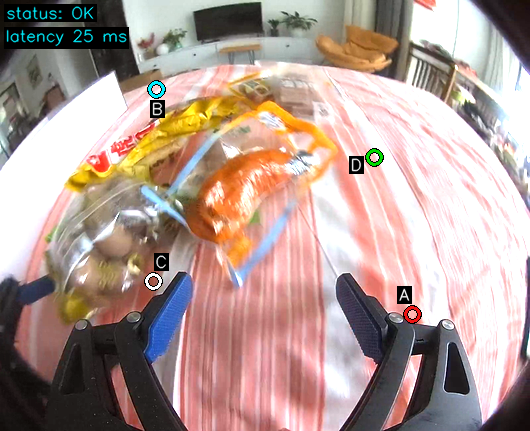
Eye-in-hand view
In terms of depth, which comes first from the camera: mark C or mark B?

Mark C.

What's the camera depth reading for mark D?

Roughly 18.5 cm.

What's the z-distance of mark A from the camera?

Roughly 9.8 cm.

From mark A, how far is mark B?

Roughly 58.8 cm.

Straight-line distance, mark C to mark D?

Roughly 22.8 cm.

